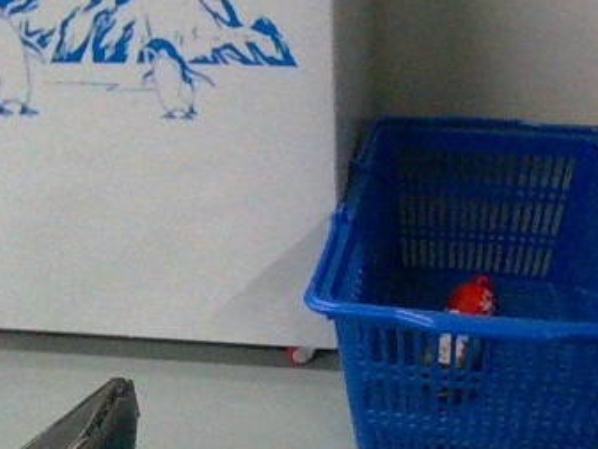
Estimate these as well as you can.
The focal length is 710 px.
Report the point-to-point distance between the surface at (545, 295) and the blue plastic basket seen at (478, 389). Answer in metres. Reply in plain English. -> ~0.341 m
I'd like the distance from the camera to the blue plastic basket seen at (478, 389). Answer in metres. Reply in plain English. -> The depth is 0.692 m.
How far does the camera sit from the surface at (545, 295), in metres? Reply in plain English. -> That's 0.979 m.
